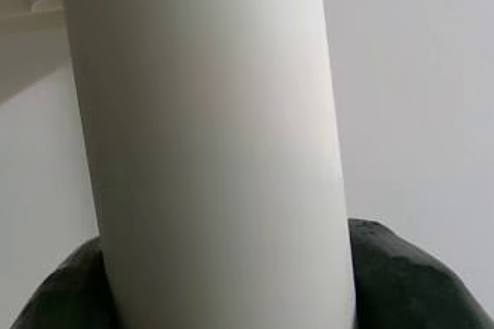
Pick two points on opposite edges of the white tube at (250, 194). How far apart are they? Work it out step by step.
Real size ~ 3.0 cm
Endpoints: (98, 212), (341, 184)
Size in pixels = sqrt((341 - 98)**2 + (212 - 184)**2) = 245 px
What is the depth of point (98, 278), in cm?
7.7
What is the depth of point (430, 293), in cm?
6.6
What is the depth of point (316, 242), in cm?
6.9
